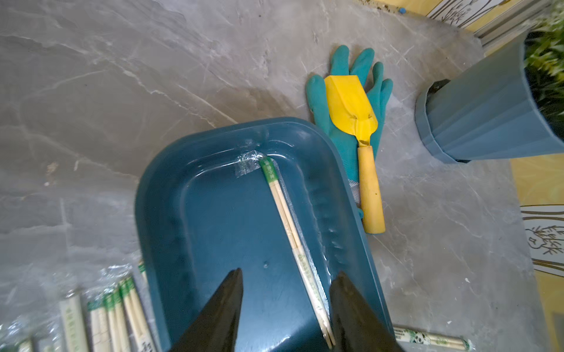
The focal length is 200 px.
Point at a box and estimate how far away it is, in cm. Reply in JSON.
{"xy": [213, 228], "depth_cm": 19.7}
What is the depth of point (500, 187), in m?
0.360
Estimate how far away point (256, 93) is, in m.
0.237
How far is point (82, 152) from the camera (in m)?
0.175
